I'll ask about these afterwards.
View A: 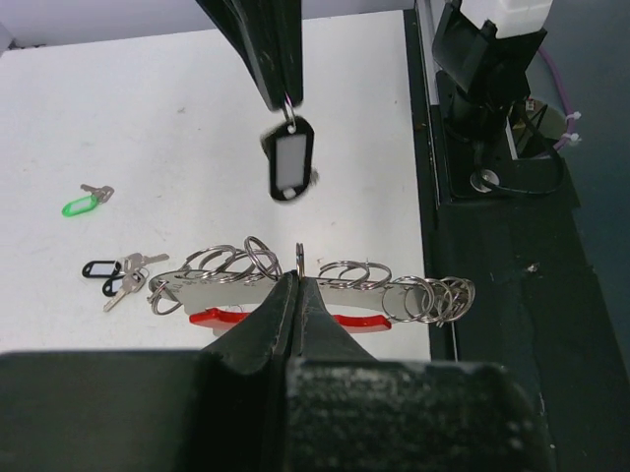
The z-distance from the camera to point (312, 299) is 4.5 inches.
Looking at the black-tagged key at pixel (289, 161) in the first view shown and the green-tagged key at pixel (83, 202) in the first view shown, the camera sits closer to the black-tagged key.
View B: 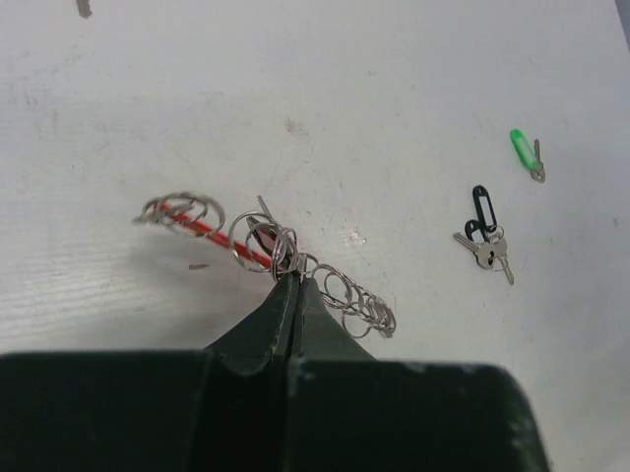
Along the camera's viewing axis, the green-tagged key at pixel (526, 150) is 16.6 inches out.
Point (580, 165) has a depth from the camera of 18.8 inches.
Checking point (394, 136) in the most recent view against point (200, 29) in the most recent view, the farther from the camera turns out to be point (394, 136) in the most recent view.
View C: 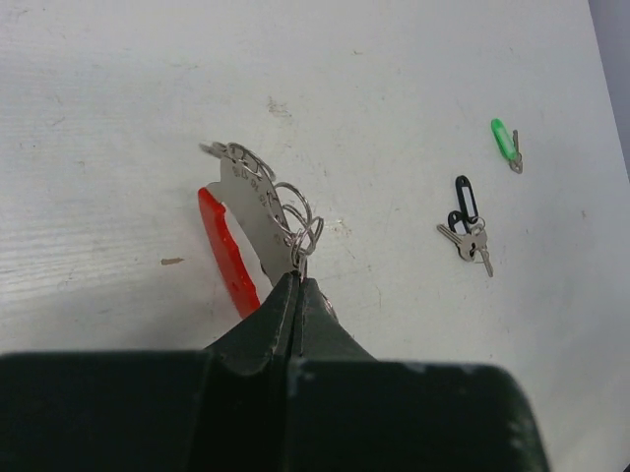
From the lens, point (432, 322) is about 12.9 inches away.
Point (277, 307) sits 4.2 inches from the camera.
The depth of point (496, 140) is 16.5 inches.
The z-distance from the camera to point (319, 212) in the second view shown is 11.6 inches.
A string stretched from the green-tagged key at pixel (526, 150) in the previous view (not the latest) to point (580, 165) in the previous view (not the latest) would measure 4.5 inches.
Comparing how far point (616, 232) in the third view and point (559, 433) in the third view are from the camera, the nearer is point (559, 433) in the third view.
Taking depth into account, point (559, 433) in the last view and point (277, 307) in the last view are 17.6 inches apart.
